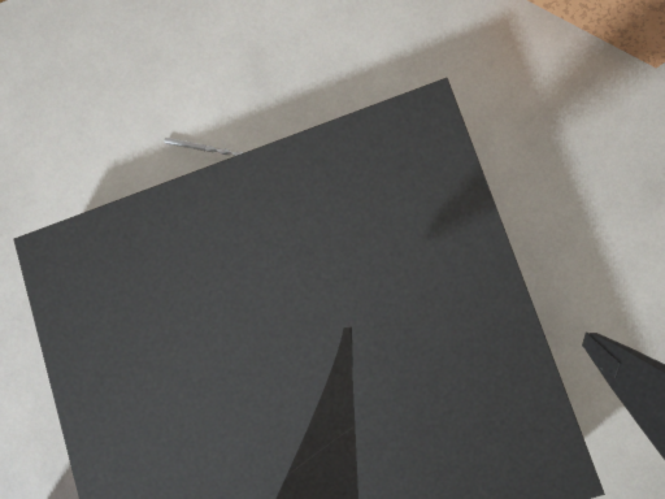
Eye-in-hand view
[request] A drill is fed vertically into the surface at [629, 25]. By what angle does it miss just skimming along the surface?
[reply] ~0°.
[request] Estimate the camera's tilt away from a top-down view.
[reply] ~7°.
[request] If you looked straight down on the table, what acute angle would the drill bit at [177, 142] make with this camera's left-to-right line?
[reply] ~12°.
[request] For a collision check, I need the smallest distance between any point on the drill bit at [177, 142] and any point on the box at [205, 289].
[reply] ~0.6 cm.
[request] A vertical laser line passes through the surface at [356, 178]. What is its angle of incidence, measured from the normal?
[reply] ~0°.
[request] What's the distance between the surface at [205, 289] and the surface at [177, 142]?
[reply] ~8.5 cm.
